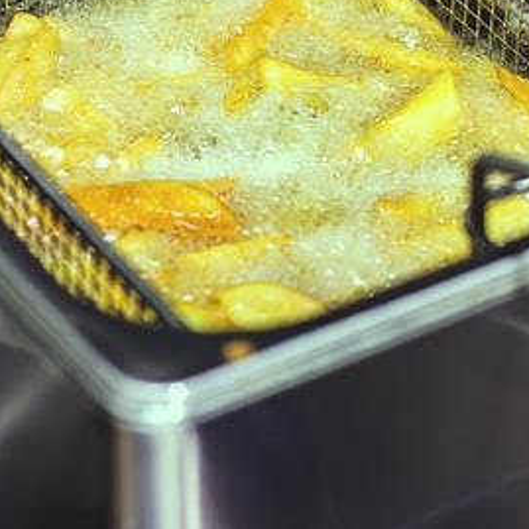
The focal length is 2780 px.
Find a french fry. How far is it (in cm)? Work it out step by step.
Location: (158, 207)
Edges: (67, 193), (236, 217)
Span in the image = sqrt((236 - 67)^2 + (217 - 193)^2) = 171 px
Real span ≈ 4.6 cm
Distance from the camera = focal length * real span / span in the image = 2780 * 4.6 / 171 = 74.8 cm
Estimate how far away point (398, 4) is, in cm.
83.5
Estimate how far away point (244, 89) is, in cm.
80.1
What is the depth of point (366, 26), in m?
0.83
